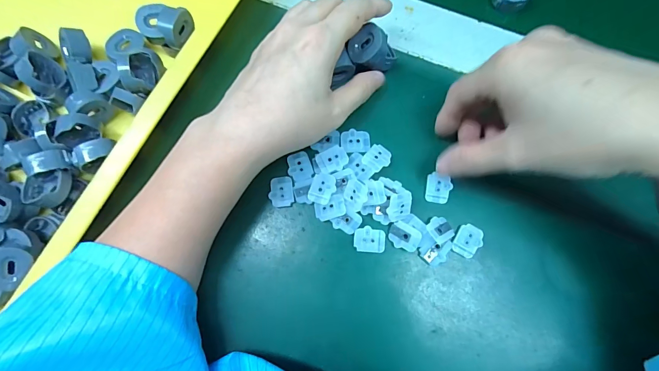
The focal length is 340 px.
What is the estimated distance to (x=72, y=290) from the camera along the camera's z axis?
6.71 inches

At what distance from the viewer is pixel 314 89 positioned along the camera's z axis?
205 millimetres

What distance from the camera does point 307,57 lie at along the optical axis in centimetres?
20.1

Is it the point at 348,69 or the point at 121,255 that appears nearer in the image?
the point at 121,255

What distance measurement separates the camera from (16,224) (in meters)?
0.227

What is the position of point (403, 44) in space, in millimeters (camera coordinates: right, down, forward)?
(59, -113, 272)

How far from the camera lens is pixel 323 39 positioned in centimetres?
20.2

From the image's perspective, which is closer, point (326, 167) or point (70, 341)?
point (70, 341)

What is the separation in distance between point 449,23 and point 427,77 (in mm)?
54

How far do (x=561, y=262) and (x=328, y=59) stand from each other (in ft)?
0.683

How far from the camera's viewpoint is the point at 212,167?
7.53 inches

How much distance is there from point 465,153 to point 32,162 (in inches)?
10.95

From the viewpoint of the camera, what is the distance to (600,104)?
144mm

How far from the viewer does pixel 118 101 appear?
235mm

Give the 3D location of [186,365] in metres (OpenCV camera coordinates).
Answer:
(-0.080, 0.101, 0.192)

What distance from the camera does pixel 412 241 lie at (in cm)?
22.8

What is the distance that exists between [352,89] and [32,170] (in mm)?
219

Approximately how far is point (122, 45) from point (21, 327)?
19.8 centimetres

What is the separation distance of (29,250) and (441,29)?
1.088 ft

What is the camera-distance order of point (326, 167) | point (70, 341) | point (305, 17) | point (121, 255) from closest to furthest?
point (70, 341) → point (121, 255) → point (305, 17) → point (326, 167)

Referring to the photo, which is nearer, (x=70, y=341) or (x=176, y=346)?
(x=70, y=341)

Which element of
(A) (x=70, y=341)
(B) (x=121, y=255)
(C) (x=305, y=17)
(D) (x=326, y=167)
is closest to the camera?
(A) (x=70, y=341)

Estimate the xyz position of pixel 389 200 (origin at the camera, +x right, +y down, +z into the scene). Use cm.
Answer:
(4.0, 1.0, 22.9)
